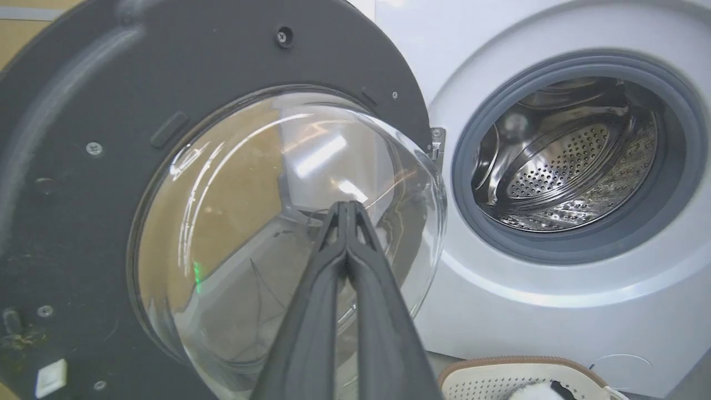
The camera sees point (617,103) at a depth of 58.8 cm.
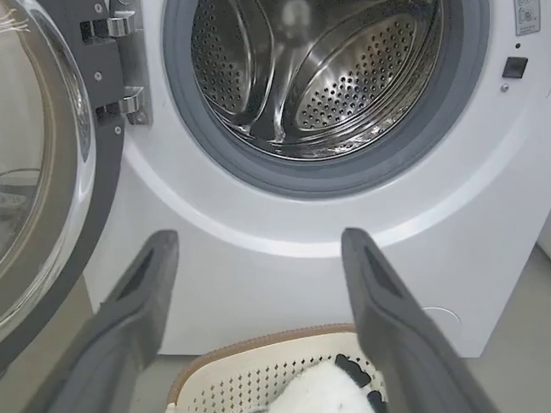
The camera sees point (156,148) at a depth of 48.7 cm.
